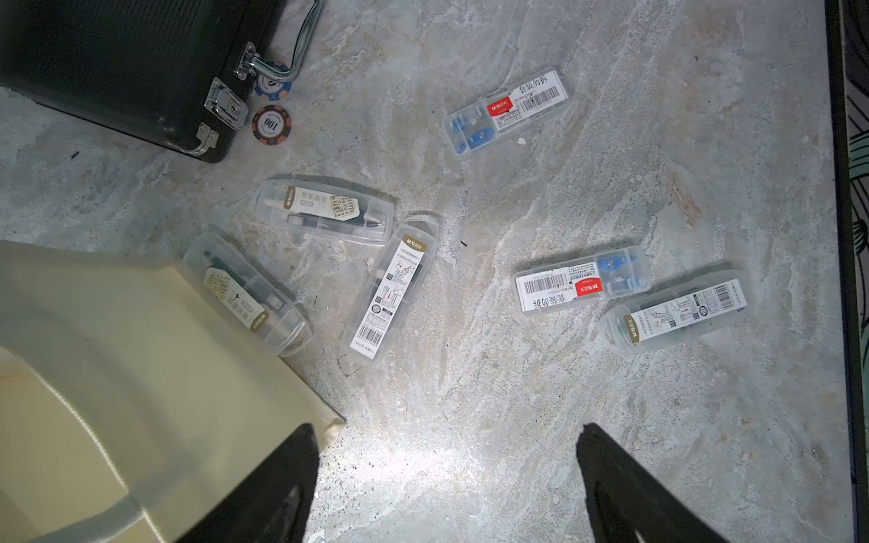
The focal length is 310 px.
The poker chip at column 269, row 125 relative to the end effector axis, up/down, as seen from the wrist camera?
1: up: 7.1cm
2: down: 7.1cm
1
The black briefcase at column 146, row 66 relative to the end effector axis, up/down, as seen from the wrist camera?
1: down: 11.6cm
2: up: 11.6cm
2
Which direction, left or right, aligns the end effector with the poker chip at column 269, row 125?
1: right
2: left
2
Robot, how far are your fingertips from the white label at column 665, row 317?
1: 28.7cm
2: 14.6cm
1
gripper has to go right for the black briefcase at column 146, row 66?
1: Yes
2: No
2
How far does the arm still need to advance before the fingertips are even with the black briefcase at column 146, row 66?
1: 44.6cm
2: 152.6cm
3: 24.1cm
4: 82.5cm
3
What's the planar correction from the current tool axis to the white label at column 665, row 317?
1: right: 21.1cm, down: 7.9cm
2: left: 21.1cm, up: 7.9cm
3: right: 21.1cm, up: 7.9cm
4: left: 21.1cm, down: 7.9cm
1
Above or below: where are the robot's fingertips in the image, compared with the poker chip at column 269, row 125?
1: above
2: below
2
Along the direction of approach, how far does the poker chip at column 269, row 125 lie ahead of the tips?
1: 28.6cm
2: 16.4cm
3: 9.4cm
1
